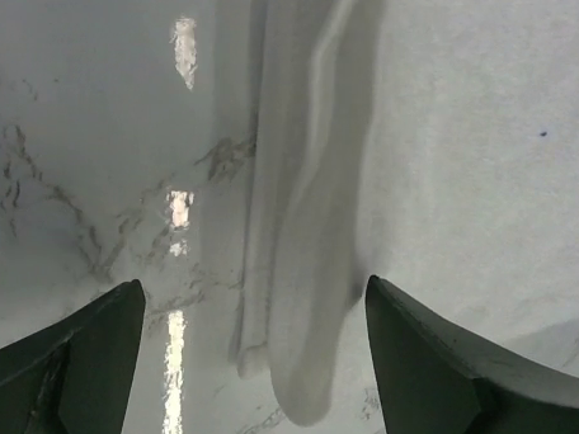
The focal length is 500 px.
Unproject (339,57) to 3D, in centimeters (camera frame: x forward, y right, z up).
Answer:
(15.5, 1.5, 4.9)

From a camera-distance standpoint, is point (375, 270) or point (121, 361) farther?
point (375, 270)

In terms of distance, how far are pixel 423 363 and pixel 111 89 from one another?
10.0 cm

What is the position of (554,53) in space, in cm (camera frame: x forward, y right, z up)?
(16.7, 8.6, 5.3)

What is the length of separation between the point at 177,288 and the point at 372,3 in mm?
109

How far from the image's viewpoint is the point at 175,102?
0.451 feet

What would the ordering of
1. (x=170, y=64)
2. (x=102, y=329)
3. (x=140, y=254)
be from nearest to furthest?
1. (x=102, y=329)
2. (x=170, y=64)
3. (x=140, y=254)

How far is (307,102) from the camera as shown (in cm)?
15.8

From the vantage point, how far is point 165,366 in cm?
18.2

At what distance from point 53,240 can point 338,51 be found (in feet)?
0.335

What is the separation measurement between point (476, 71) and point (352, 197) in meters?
0.055

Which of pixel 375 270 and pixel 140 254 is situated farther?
pixel 375 270

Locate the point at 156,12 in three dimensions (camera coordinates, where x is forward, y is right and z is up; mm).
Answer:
(124, -34, 52)

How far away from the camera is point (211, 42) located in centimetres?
13.5

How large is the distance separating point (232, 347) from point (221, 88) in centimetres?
10.3

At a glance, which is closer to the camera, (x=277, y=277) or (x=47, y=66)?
(x=47, y=66)

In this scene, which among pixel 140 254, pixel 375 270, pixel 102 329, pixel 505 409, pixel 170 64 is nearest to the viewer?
pixel 505 409

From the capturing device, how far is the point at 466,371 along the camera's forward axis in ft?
0.267

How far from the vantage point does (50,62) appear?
0.385ft

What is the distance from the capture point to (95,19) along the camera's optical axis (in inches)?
4.65

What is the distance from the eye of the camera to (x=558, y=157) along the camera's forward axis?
7.60 inches

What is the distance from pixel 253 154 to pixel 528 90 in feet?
0.309

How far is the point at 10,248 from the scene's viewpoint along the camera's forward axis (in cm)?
13.3
